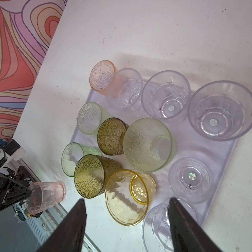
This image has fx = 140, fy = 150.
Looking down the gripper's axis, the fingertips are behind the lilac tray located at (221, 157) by 6 inches.
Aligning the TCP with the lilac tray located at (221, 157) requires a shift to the right.
